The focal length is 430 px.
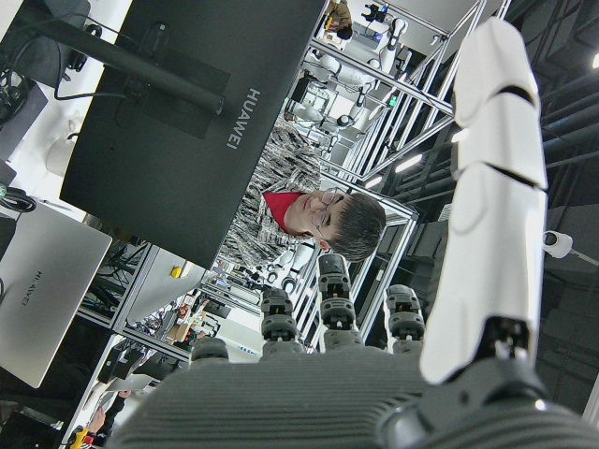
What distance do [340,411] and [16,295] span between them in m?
0.952

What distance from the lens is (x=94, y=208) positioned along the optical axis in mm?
784

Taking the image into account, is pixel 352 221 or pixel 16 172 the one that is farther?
pixel 352 221

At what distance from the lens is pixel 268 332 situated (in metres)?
0.212

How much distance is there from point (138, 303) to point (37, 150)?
5.079 feet

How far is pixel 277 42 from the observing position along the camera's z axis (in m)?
0.731

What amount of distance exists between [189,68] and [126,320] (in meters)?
1.725

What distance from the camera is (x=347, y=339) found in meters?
0.209

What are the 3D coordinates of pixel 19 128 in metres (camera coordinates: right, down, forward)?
(-0.484, -0.171, 0.743)

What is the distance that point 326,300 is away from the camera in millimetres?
218

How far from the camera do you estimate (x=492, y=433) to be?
0.076 metres

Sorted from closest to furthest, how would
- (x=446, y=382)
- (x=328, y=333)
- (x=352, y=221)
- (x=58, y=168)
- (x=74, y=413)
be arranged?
(x=446, y=382) < (x=328, y=333) < (x=58, y=168) < (x=352, y=221) < (x=74, y=413)

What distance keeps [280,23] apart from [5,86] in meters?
0.452

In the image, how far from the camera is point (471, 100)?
109mm

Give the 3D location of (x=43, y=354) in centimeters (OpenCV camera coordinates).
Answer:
(-47.9, 23.5, 80.7)

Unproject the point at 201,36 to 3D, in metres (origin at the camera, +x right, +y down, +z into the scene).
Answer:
(-0.168, -0.327, 0.738)

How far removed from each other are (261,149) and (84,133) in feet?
1.056

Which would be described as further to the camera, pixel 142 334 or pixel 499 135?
pixel 142 334

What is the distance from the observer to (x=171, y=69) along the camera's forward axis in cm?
74.5

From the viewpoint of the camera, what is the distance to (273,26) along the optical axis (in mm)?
731

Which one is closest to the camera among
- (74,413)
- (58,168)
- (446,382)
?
(446,382)

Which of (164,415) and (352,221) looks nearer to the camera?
(164,415)
